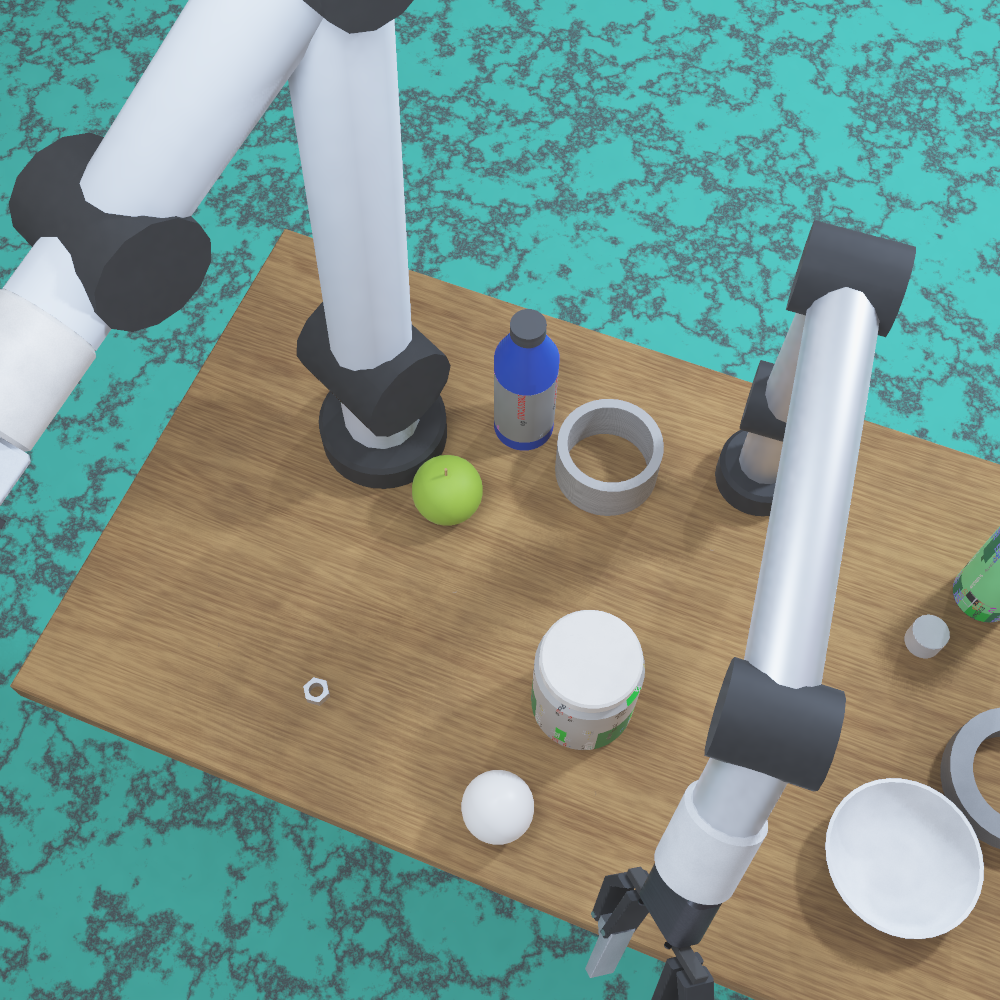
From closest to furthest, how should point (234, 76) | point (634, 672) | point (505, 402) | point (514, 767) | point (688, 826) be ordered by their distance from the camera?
point (234, 76) < point (688, 826) < point (634, 672) < point (514, 767) < point (505, 402)

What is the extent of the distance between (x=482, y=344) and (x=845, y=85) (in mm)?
1760

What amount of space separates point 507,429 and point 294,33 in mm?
489

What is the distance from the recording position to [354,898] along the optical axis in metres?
1.850

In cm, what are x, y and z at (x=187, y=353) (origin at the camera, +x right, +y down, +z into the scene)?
(-58.3, -27.3, 228.6)

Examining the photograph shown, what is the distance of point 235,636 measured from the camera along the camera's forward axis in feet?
3.436

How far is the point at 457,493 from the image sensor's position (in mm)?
1051

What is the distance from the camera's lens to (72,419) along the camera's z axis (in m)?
2.221

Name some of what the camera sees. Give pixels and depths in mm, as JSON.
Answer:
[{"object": "bottle", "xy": [525, 382], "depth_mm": 1028}, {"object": "jar", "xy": [586, 679], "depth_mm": 916}]

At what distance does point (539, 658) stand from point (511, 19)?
210.7 cm

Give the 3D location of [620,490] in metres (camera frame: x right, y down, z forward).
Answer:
(0.104, -0.008, 1.058)

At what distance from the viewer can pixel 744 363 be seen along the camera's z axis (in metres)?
2.283

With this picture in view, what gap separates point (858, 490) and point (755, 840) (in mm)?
476

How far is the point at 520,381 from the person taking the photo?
1.028 metres

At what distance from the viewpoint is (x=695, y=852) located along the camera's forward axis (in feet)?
2.391

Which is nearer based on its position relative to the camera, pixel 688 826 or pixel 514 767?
pixel 688 826

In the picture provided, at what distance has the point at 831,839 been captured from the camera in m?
0.949

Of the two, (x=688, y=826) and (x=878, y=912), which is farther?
(x=878, y=912)
